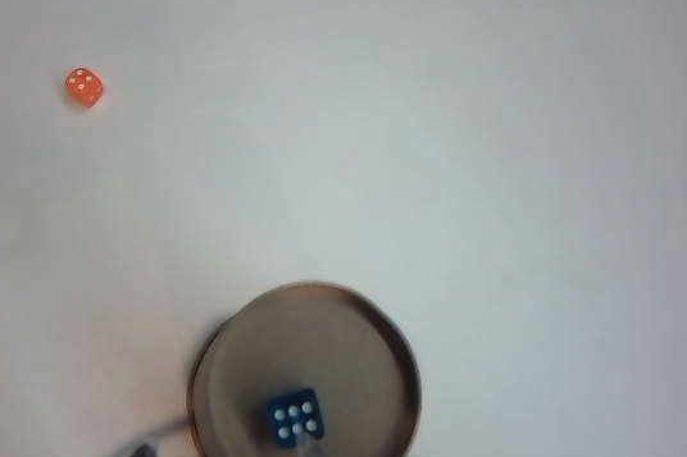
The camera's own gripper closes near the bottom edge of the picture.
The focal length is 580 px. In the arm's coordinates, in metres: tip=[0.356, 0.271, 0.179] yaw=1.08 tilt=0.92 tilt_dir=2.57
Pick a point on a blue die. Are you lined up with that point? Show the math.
Blue die: pixel (292, 415)
Spot straight below the gripper: (225, 442)
Offset right in the image ≈ 0.015 m
Offset up in the image ≈ 0.006 m
Image right, in the arm's axes = (cos(yaw), sin(yaw)) = (cos(1.08), sin(1.08)) = (0.471, 0.882)
Image up, in the arm's axes = (-sin(yaw), cos(yaw)) = (-0.882, 0.471)
Move = offset right × image right + offset up × image up = 0.015 × (0.471, 0.882) + 0.006 × (-0.882, 0.471) = (0.002, 0.016) m
Target = tip + move = (0.356, 0.271) + (0.002, 0.016) = (0.358, 0.287) m
Length of the move = √(0.002² + 0.016²) = 0.016 m
Lined up (within 0.02 m)? 0.016 < 0.02, so yes
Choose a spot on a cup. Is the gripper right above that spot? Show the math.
Cup: pixel (360, 361)
Spot straight below the gripper: (225, 442)
Offset right in the image ≈ 0.033 m
Offset up in the image ≈ 0.020 m
Image right, in the arm's axes = (cos(yaw), sin(yaw)) = (cos(1.08), sin(1.08)) = (0.471, 0.882)
Image up, in the arm's axes = (-sin(yaw), cos(yaw)) = (-0.882, 0.471)
Move = offset right × image right + offset up × image up = 0.033 × (0.471, 0.882) + 0.020 × (-0.882, 0.471) = (-0.002, 0.039) m
Target = tip + move = (0.356, 0.271) + (-0.002, 0.039) = (0.354, 0.310) m
Length of the move = √((-0.002)² + 0.039²) = 0.039 m
Lined up (within 0.02 m)? 0.039 ≥ 0.02, so no
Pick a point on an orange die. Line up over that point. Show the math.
Orange die: pixel (83, 86)
Spot straight below the gripper: (225, 442)
Offset right in the image ≈ -0.066 m
Offset up in the image ≈ 0.139 m
Image right, in the arm's axes = (cos(yaw), sin(yaw)) = (cos(1.08), sin(1.08)) = (0.471, 0.882)
Image up, in the arm's axes = (-sin(yaw), cos(yaw)) = (-0.882, 0.471)
Move = offset right × image right + offset up × image up = -0.066 × (0.471, 0.882) + 0.139 × (-0.882, 0.471) = (-0.154, 0.007) m
Target = tip + move = (0.356, 0.271) + (-0.154, 0.007) = (0.202, 0.278) m
Length of the move = √((-0.154)² + 0.007²) = 0.154 m
Already lined up (within 0.02 m)? 0.154 ≥ 0.02, so no
